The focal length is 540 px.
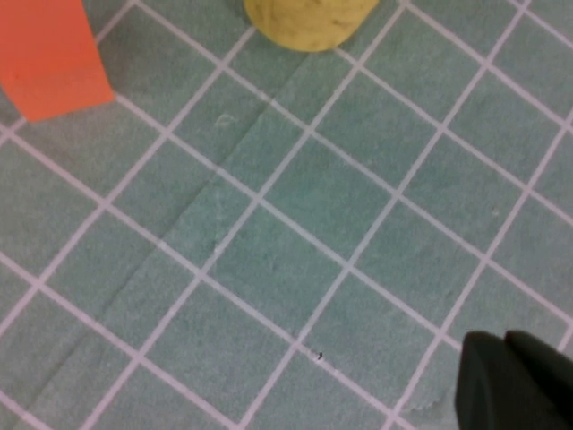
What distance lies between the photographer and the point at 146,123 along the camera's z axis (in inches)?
10.08

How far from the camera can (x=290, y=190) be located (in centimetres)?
26.0

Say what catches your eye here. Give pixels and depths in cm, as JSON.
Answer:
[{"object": "orange cube", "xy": [49, 54], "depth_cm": 21.2}]

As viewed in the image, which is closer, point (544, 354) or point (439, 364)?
point (544, 354)

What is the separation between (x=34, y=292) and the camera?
9.20 inches

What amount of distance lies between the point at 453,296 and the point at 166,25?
19.2cm

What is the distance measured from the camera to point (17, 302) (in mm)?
232

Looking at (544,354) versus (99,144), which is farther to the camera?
(99,144)

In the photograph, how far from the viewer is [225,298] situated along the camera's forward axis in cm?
24.5

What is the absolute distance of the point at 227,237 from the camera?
0.822ft

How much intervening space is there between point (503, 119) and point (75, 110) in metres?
0.214

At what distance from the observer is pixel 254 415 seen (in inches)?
9.26

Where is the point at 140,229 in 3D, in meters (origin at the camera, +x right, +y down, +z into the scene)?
(-0.063, 0.003, 0.246)

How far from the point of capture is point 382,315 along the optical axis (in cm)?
25.5

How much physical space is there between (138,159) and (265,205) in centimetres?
6.3

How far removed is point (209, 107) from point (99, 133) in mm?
52

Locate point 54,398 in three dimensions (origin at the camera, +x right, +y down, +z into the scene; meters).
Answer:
(-0.093, 0.073, 0.226)
